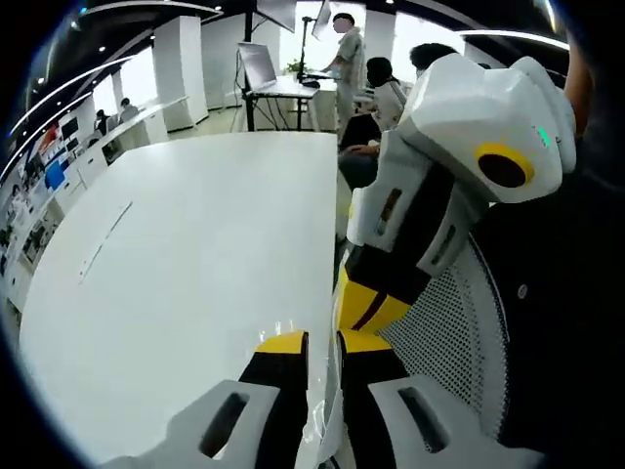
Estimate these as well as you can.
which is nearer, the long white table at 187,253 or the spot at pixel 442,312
The spot at pixel 442,312.

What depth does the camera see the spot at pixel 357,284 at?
11.4 centimeters.

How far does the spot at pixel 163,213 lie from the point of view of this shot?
38.9 centimeters.

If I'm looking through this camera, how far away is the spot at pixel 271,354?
8.0 centimeters.

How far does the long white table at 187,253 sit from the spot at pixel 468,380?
43.7 centimeters.

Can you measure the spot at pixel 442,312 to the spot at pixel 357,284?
13.1 centimeters.

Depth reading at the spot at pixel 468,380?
11.2 centimeters.

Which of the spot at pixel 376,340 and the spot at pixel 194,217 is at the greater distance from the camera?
The spot at pixel 194,217.

